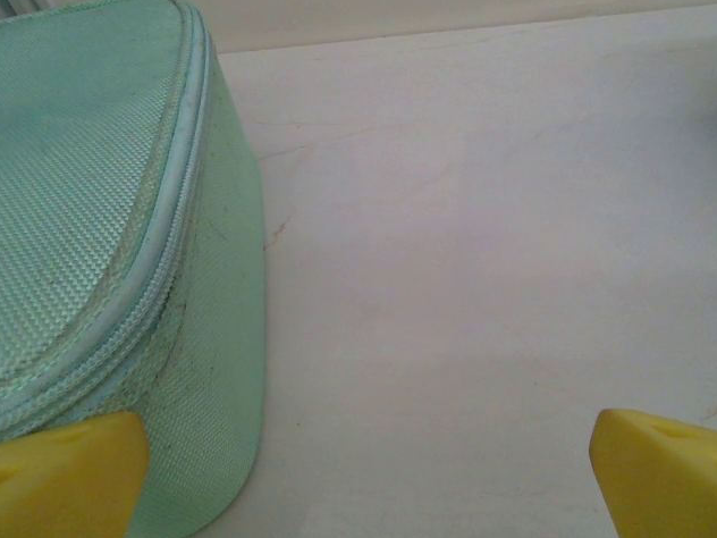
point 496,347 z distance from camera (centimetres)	17
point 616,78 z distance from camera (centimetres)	29
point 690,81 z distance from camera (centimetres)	28
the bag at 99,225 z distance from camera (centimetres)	10
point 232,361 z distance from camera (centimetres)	14
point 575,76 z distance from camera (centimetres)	30
